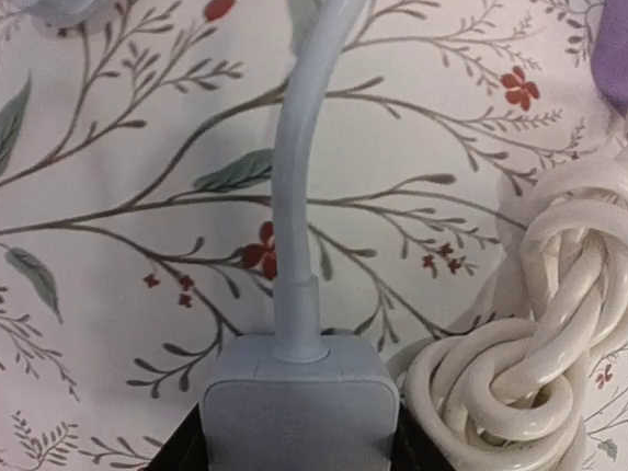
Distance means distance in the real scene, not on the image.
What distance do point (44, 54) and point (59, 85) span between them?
0.51 inches

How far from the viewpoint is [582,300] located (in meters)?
0.084

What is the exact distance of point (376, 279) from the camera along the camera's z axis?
10.2 cm

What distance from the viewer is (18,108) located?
0.082m

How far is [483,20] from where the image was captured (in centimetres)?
9.4

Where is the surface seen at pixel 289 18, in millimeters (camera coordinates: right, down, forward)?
(-6, -58, 88)

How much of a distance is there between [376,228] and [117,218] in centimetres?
7.0

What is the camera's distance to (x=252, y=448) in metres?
0.072

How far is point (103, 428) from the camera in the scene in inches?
3.91

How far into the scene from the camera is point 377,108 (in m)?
0.095

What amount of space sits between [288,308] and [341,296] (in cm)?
2.5

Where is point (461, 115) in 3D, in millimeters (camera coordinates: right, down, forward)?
(43, -34, 98)

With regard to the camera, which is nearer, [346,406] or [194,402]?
[346,406]

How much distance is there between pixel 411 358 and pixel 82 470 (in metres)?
0.125

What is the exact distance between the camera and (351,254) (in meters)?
0.100

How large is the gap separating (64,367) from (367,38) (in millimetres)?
134

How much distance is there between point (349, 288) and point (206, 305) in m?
0.039

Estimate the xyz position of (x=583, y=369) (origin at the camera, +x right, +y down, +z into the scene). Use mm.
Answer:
(80, 40, 86)

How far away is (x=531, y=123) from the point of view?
101 mm

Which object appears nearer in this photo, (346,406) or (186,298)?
(346,406)
